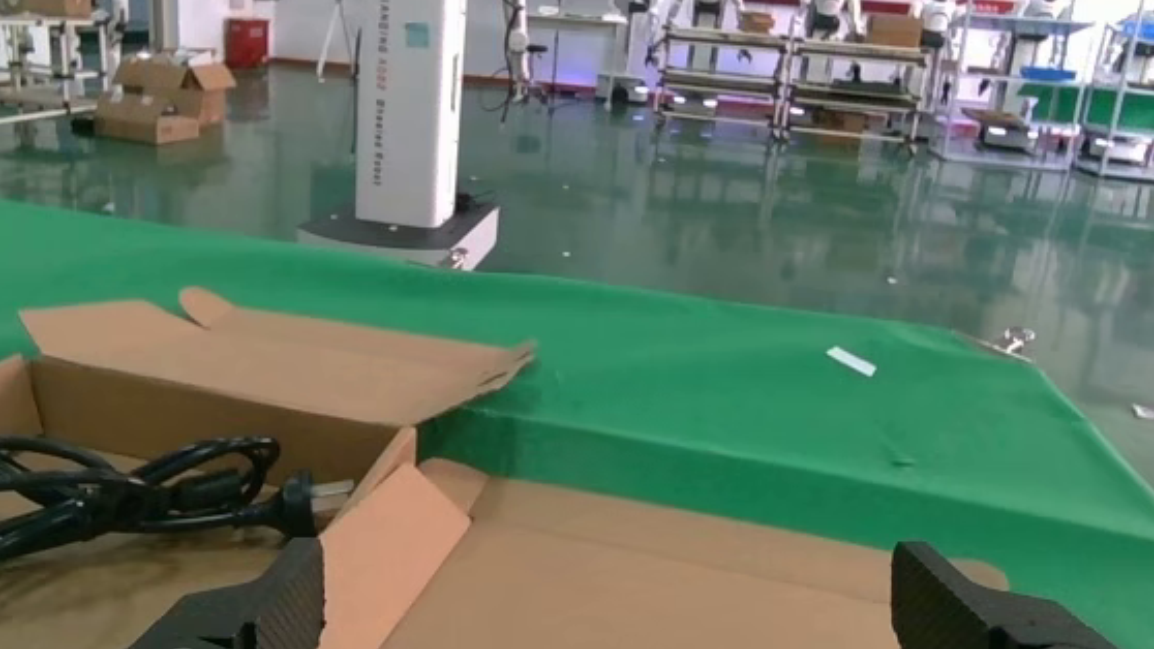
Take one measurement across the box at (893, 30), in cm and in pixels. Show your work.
Real size ≈ 34.1 cm
Edge pixels: (870, 28), (922, 33)
Apparent size = sqrt((922 - 870)^2 + (33 - 28)^2) = 52 px
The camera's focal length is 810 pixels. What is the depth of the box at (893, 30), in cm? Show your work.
Depth = focal length * real size / apparent size = 810 * 34.1 / 52 = 531.2 cm
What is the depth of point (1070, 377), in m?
2.544
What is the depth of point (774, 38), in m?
5.795
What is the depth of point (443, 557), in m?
0.399
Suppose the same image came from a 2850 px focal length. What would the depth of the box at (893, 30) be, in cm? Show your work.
Depth = focal length * real size / apparent size = 2850 * 34.1 / 52 = 1868.9 cm
